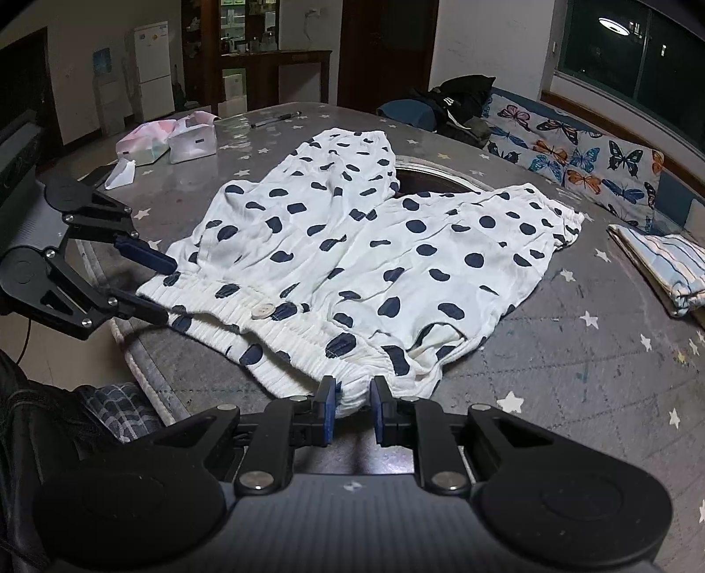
In this image, the depth of the grey starred table at column 595, row 374 is roughly 22.0 cm.
The direct distance between the grey starred table at column 595, row 374 and the shorts at column 352, row 264 works out to 23.7 cm.
The shorts at column 352, row 264 has a depth from the camera of 28.4 cm.
In this image, the depth of point column 308, row 206 is roughly 34.5 cm.
A string stretched from point column 253, row 166 to point column 253, row 335 would measure 33.1 cm.
Point column 253, row 166 appears at a camera distance of 44.6 cm.
Looking at point column 559, row 225 and point column 253, row 335, what sits nearer the lens is point column 253, row 335.
